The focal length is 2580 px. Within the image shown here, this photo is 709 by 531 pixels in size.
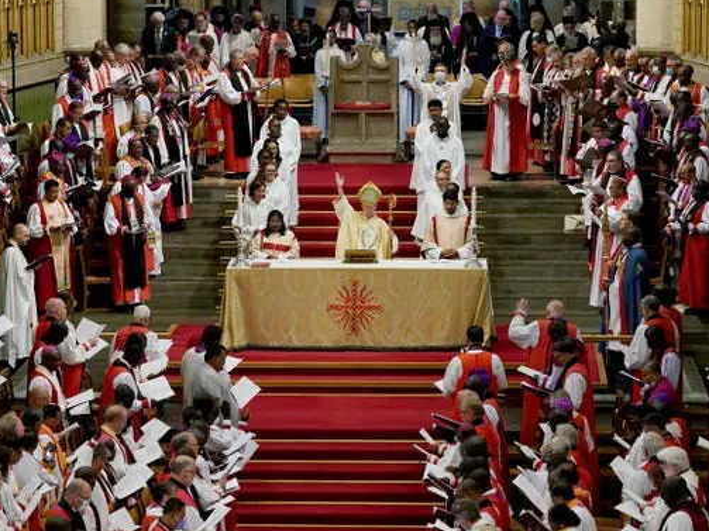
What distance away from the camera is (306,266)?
76.8 feet

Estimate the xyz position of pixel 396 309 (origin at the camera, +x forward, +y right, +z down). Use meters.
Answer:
(23.47, 0.38, 0.40)

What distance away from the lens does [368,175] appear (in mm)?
27976

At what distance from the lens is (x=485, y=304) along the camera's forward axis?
23.3 meters

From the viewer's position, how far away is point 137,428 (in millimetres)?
21322

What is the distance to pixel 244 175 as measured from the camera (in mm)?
28150

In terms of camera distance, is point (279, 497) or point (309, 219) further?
point (309, 219)

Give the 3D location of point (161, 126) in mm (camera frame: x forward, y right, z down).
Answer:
(26612, -1991, -1439)

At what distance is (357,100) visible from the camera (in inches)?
1122

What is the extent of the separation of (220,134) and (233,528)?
9795 millimetres

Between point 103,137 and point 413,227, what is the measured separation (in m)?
4.00

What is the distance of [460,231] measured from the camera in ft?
79.4

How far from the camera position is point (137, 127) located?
2580cm

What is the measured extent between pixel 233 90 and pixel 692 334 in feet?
21.0

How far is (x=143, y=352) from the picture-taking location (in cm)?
2104

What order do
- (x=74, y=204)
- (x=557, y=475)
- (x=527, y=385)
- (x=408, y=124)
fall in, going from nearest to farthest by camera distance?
(x=557, y=475), (x=527, y=385), (x=74, y=204), (x=408, y=124)

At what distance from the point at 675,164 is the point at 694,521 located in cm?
855

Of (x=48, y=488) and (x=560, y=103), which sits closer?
(x=48, y=488)

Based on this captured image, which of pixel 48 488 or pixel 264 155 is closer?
pixel 48 488

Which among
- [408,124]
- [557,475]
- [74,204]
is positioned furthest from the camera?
[408,124]

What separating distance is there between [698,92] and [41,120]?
25.9 ft

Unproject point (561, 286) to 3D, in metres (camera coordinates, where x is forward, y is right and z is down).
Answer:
(25.63, 2.05, 0.21)

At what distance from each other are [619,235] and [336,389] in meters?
3.17
